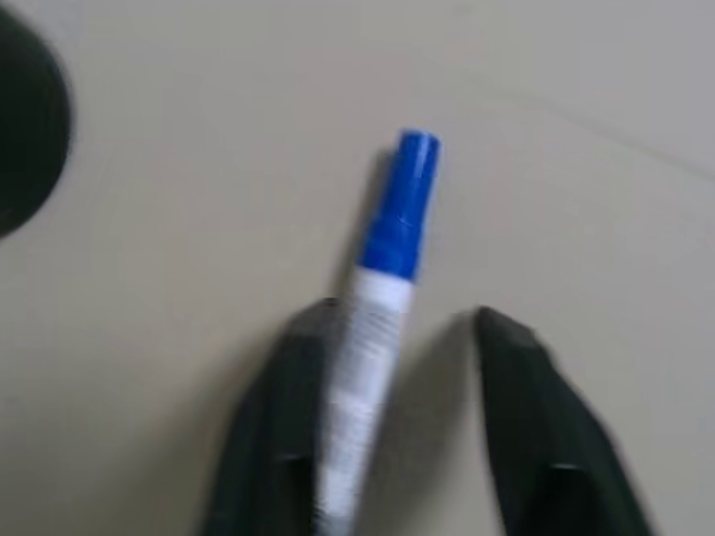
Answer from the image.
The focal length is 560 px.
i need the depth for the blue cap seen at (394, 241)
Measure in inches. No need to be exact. It's roughly 5 in from the lens.
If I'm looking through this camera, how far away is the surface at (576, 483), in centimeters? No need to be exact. The camera is 8 cm from the surface at (576, 483).
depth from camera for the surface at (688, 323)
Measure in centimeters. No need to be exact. Around 14 cm.
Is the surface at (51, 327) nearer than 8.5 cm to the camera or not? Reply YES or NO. NO
